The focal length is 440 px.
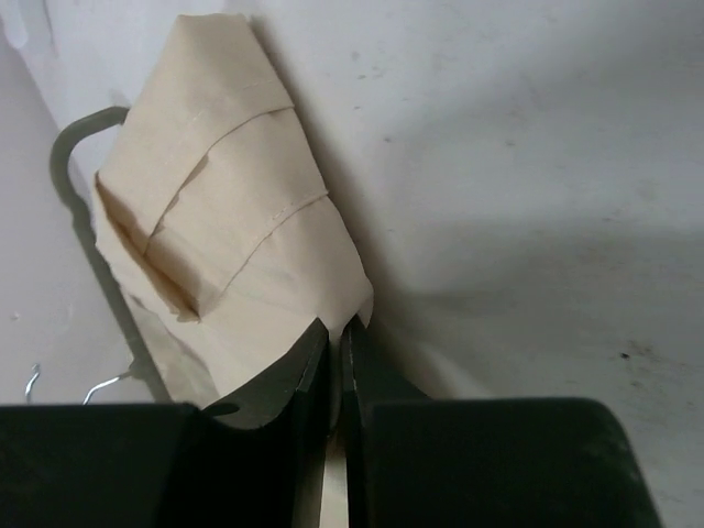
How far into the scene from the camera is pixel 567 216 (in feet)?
0.286

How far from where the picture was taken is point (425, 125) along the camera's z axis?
105 millimetres

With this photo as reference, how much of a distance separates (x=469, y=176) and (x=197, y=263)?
0.451ft

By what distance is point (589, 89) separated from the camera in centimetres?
7.4

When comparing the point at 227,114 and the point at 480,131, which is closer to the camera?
the point at 480,131

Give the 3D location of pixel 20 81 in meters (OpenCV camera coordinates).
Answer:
(-0.516, -0.286, 0.664)

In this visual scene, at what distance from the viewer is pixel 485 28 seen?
0.083 meters

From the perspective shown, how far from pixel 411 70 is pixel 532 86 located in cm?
3.1

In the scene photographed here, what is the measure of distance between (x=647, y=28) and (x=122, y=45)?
0.270 metres

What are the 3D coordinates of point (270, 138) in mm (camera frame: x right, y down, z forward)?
(-26, -40, 136)

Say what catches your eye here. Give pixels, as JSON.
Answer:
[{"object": "hanger bend", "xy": [79, 130]}]

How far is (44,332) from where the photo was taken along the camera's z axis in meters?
0.678

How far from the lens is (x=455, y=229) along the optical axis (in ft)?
0.368

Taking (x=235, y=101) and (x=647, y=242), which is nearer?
(x=647, y=242)

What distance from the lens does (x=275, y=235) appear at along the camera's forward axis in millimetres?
137

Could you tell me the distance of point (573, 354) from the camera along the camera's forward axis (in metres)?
0.101

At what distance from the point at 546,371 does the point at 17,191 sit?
2.638ft
